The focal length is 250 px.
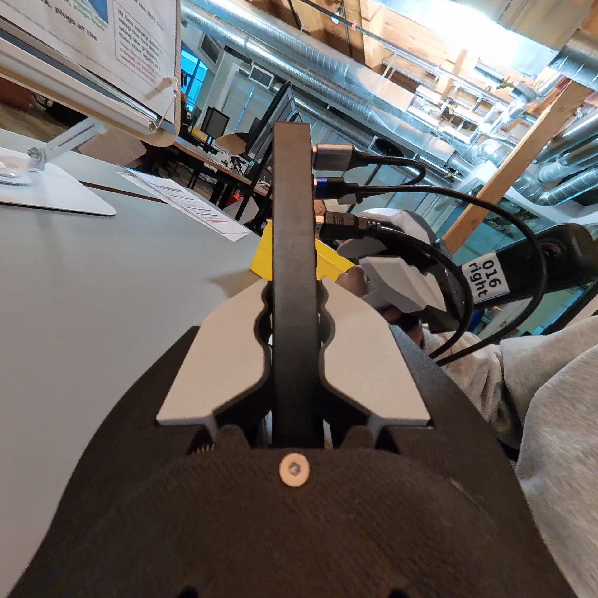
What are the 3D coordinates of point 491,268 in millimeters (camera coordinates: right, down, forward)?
(164, -26, 213)

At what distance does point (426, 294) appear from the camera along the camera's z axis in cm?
16.3

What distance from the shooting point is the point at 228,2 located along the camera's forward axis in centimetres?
439.9

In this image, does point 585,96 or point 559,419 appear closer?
point 559,419

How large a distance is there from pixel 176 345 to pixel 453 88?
542.0cm

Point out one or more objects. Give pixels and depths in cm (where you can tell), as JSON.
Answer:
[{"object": "looping black cable", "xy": [485, 207]}, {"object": "black plug", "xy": [341, 221], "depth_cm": 14.0}, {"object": "grey plug", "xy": [333, 156], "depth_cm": 13.9}, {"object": "grey table", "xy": [113, 291], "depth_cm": 24.5}, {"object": "yellow bin", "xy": [262, 258], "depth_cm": 48.3}, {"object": "paper sheet", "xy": [194, 204]}]

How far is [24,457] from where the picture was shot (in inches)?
4.72

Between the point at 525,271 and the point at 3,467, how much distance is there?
33.2 cm

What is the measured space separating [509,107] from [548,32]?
2.688 feet

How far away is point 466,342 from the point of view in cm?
33.3

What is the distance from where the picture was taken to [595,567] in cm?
16.3

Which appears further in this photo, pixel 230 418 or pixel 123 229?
pixel 123 229

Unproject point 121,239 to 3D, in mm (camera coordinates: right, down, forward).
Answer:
(-234, -78, 331)

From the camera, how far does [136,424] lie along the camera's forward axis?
62 millimetres

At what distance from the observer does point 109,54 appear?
0.887 ft

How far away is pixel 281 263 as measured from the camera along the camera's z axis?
0.377 feet

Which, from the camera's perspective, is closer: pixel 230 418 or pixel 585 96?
pixel 230 418

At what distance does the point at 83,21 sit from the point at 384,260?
37.1cm
